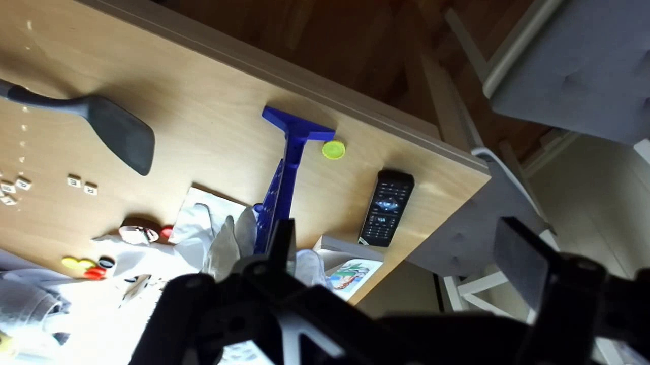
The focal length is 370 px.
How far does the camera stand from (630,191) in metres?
1.07

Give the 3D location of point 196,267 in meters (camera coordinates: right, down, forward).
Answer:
(-0.248, 0.155, 0.702)

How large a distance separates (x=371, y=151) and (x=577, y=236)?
3.213 feet

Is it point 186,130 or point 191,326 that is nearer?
point 191,326

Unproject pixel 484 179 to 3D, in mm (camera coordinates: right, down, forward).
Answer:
(237, -9, 566)

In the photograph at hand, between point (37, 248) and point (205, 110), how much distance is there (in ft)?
1.77

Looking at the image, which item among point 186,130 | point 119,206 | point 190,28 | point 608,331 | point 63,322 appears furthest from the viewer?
point 63,322

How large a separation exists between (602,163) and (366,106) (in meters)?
1.04

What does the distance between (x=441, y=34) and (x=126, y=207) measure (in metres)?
1.02

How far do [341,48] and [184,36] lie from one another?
84.3 centimetres

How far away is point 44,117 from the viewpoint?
52.4 centimetres

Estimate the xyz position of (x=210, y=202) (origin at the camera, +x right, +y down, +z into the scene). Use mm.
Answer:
(-197, 29, 628)

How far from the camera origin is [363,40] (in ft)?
3.93

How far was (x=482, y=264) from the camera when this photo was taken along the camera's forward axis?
124.0 cm

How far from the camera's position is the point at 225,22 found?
46.36 inches

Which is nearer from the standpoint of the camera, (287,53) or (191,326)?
(191,326)

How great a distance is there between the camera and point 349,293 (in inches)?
29.89

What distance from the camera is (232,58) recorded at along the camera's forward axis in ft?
1.53

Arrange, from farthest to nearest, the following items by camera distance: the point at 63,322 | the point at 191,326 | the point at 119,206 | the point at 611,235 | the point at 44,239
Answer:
the point at 611,235
the point at 63,322
the point at 44,239
the point at 119,206
the point at 191,326

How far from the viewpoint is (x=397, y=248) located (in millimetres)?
696

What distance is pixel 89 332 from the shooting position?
976mm

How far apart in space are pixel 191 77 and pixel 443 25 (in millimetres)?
938
